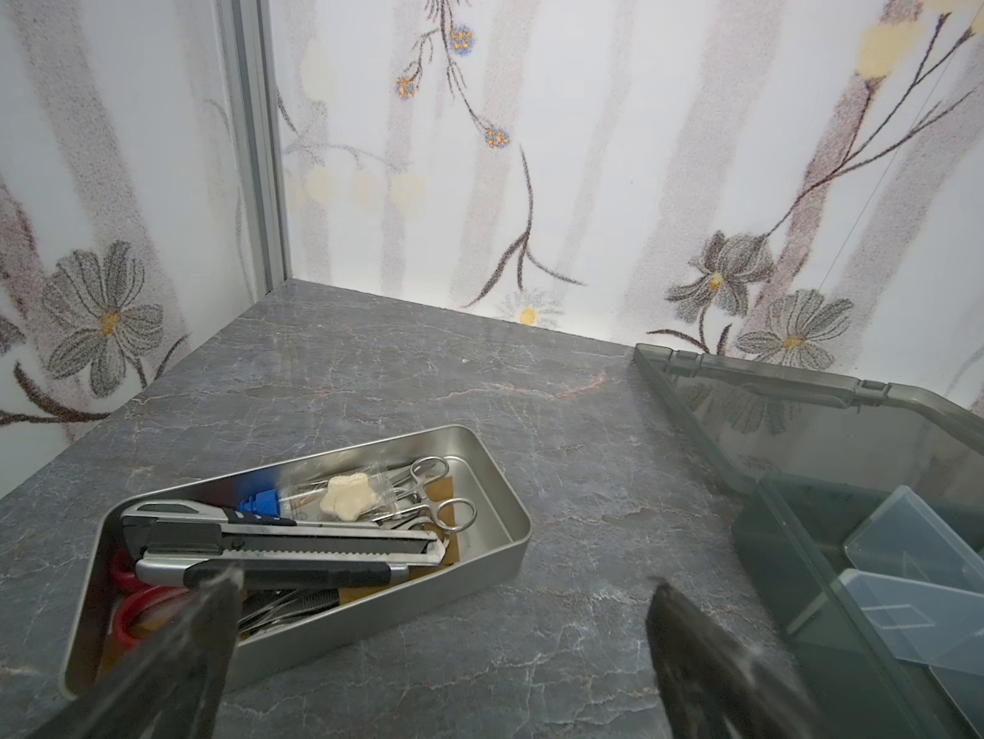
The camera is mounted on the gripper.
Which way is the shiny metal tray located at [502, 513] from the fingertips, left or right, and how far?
3.9 cm right

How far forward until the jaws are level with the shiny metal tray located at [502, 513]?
About 11.9 cm

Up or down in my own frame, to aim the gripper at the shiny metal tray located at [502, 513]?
Down

